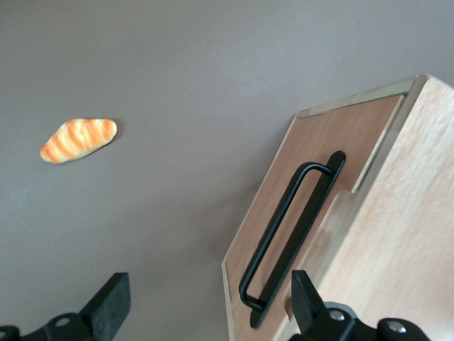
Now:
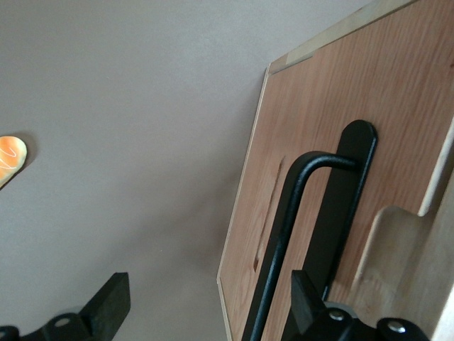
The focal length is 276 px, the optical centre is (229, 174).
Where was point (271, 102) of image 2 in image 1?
[293, 137]
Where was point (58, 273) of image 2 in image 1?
[107, 226]
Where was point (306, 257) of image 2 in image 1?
[296, 222]
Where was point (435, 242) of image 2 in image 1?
[355, 203]
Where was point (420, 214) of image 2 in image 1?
[352, 191]
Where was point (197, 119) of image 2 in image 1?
[238, 138]
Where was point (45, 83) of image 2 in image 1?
[142, 90]
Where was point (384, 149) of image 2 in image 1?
[346, 165]
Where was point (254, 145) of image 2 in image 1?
[274, 166]
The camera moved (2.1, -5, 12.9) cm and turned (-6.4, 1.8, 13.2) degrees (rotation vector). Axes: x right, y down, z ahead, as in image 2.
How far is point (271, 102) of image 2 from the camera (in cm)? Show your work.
In image 1: (293, 137)
Lens distortion: small
Corrected for the turn = (293, 137) rotated by (6.4, -1.8, -13.2) degrees = (272, 93)
Parallax in y = 93 - 102 = -9 px, too small to triangulate
Depth ≈ 33.0 cm
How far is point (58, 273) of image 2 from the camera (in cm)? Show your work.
In image 1: (107, 226)
Lens distortion: small
Corrected for the turn = (107, 226) rotated by (6.4, -1.8, -13.2) degrees = (111, 222)
Parallax in x = 111 - 58 = 53 px
Pixels from centre = 111 - 229 = -118 px
Depth = (focal length · move right - pixels from centre · move ahead) / parallax = (276 · 2.1 - (-118) · 12.9) / 53 = (579.6 - (-1522.2)) / 53 = 2101.8 / 53 = 39.7 cm
